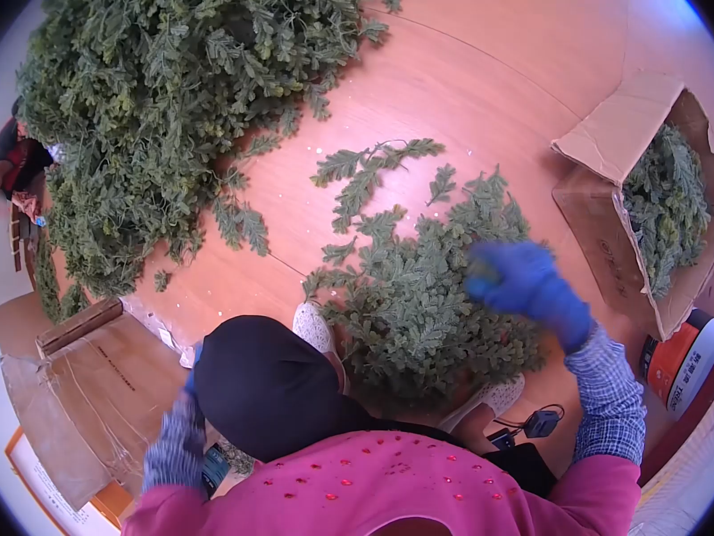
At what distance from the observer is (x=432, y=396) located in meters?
0.493

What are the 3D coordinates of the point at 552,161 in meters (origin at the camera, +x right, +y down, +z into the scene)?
(0.384, -0.210, 0.409)

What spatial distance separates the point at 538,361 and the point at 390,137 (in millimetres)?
570

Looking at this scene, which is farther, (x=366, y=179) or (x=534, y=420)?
(x=534, y=420)

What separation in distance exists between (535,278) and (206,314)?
29.91 inches

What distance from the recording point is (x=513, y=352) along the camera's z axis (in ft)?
1.504

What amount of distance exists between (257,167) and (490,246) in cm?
48.9

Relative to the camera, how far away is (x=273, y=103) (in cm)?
45.8

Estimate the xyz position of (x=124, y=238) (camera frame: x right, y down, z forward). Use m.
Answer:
(-0.619, -0.078, 0.534)

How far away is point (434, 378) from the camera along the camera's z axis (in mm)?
475

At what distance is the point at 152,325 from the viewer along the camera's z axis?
0.781 metres

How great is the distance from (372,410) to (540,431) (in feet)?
1.503

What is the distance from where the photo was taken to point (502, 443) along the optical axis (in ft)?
1.775

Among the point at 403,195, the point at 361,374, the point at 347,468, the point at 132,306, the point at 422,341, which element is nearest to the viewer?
the point at 347,468

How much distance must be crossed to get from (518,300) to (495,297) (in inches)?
1.18

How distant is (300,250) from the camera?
56.3cm

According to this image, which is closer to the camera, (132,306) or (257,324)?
(257,324)

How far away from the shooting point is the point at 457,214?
421 millimetres

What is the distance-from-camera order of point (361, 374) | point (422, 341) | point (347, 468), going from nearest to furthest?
point (347, 468)
point (422, 341)
point (361, 374)

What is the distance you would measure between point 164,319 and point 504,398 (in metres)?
1.016

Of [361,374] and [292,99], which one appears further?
[361,374]

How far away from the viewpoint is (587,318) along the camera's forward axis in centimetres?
21.2

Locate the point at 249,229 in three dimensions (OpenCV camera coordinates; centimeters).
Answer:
(-23.5, -8.4, 56.5)
